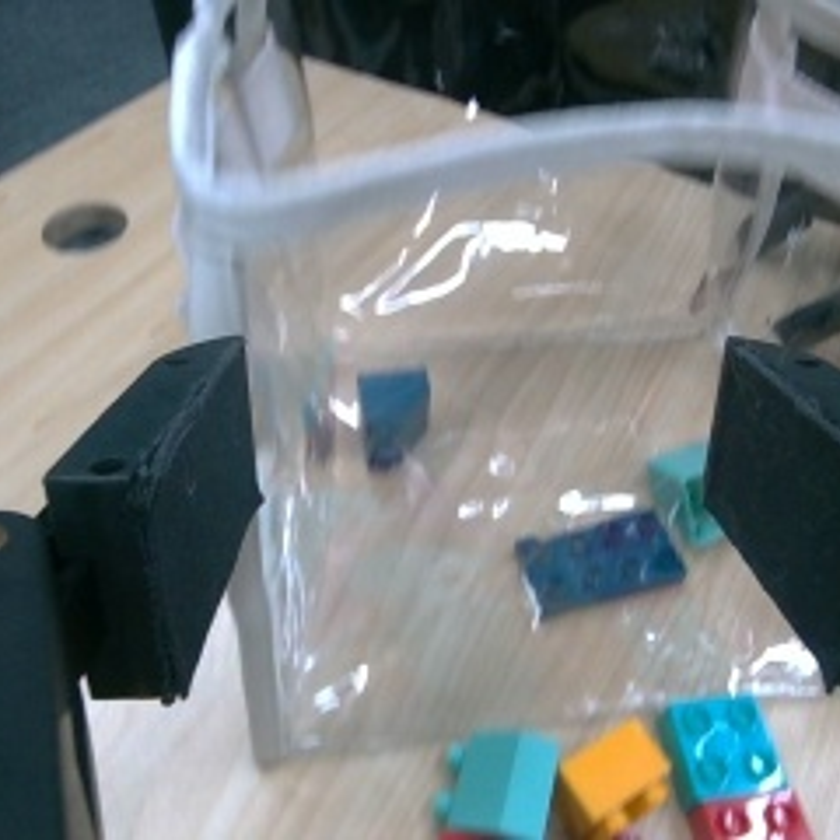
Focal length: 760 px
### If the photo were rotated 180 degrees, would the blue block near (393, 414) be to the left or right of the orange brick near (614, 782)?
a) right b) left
a

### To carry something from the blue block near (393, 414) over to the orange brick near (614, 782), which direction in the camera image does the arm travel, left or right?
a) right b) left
a

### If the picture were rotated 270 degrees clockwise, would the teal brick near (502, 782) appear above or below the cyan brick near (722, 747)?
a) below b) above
a

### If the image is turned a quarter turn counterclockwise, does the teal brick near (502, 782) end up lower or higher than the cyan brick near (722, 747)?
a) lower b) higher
a

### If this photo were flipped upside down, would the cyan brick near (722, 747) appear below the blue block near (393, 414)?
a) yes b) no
b

